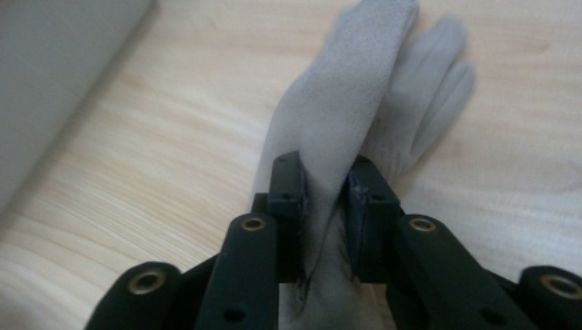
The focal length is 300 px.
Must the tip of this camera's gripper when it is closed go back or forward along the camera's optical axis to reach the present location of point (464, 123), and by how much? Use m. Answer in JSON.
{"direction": "forward", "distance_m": 0.018}

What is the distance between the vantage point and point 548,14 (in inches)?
5.72

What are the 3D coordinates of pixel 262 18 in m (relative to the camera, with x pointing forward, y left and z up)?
(0.200, 0.019, 0.098)

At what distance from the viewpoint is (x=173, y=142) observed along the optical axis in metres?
0.171

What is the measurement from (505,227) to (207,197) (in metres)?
0.128

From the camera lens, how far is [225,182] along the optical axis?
15.0 centimetres

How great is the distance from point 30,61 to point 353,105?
0.601 feet

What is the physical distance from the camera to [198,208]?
0.148 meters

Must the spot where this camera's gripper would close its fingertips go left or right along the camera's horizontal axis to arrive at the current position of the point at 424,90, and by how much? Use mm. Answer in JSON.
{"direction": "right", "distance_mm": 42}

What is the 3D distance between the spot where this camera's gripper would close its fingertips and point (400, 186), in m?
0.034

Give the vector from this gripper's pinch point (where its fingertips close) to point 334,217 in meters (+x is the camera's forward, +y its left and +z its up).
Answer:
(-0.019, -0.005, -0.010)

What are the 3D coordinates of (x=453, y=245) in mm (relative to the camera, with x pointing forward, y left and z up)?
(62, -34, -17)

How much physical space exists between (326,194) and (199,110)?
0.113 m

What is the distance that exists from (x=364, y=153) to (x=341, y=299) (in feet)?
0.170

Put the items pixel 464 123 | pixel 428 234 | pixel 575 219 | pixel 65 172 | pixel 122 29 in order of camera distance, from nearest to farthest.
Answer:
pixel 428 234
pixel 575 219
pixel 464 123
pixel 65 172
pixel 122 29

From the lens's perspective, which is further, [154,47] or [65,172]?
[154,47]

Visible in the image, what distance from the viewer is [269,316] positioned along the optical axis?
0.046 metres

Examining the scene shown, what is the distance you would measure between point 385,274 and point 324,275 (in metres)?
0.020

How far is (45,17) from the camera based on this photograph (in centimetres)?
16.8

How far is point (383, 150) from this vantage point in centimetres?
10.9

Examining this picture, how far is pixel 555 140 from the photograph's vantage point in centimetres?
11.9

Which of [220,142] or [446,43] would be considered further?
[220,142]

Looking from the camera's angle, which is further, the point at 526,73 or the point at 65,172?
the point at 65,172

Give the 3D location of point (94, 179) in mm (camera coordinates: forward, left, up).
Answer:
(174, 115, -9)

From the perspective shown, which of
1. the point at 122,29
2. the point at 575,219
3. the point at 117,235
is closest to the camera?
the point at 575,219

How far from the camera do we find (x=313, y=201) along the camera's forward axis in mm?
94

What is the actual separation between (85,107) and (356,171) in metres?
0.200
